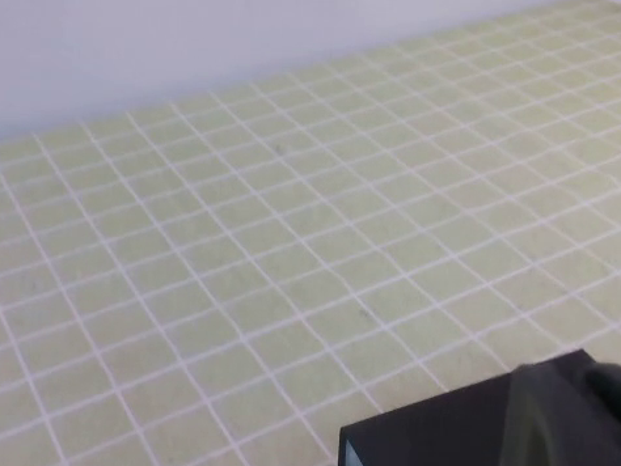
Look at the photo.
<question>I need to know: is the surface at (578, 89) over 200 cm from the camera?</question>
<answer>no</answer>
